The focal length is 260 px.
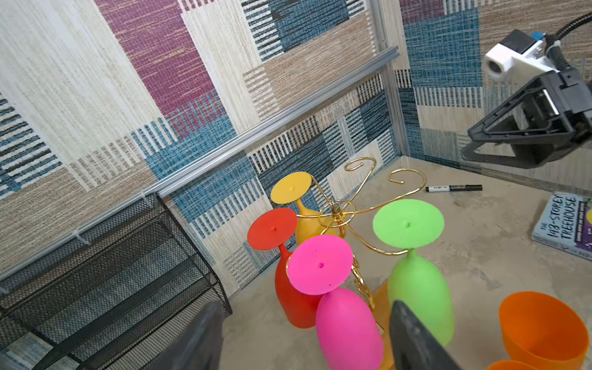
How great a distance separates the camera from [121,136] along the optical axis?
22.10 inches

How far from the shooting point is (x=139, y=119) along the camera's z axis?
22.38 inches

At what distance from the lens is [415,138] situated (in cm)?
97.3

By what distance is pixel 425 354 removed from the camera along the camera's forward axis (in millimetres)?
74

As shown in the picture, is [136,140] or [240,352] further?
[240,352]

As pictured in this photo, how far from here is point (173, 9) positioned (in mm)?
535

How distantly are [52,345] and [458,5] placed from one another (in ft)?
3.885

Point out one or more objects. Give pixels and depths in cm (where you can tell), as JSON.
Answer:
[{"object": "black marker", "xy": [453, 187], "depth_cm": 76.4}, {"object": "pink glass", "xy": [348, 336]}]

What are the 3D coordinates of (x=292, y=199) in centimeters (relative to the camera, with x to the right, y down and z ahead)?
(-0.5, 2.0, 42.5)

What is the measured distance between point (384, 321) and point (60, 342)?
0.662 m

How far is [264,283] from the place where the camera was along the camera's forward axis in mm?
788

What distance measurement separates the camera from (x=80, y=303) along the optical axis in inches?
24.40

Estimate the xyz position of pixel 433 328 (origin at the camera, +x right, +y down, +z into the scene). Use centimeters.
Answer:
(16.8, 16.3, 32.7)

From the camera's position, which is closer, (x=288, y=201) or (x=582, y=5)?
(x=288, y=201)

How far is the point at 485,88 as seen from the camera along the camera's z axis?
68.1 centimetres

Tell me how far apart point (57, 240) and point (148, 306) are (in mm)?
262

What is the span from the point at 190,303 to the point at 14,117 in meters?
0.516

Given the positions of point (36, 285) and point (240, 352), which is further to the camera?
point (240, 352)
